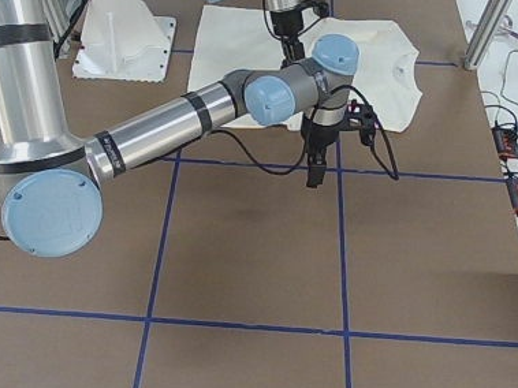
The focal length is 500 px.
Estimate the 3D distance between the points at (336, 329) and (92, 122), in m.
0.790
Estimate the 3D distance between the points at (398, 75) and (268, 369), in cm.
88.1
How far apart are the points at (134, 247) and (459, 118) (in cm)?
89.4
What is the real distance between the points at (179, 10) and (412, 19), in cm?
72.5
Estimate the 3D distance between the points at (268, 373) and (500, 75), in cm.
118.5
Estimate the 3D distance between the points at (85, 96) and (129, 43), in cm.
19.1
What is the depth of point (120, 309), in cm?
103.0
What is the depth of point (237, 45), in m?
1.491
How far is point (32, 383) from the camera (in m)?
0.949
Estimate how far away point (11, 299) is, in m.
1.040
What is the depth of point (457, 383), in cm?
94.9
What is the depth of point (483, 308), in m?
1.033
